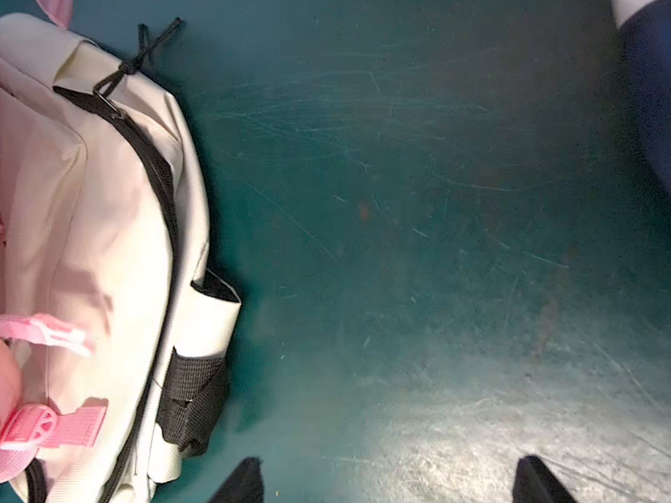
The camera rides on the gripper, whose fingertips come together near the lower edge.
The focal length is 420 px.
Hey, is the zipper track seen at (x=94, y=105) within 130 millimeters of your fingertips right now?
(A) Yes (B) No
(B)
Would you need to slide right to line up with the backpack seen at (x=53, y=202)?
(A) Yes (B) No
(B)
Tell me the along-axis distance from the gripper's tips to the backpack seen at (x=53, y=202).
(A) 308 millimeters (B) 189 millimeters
(B)
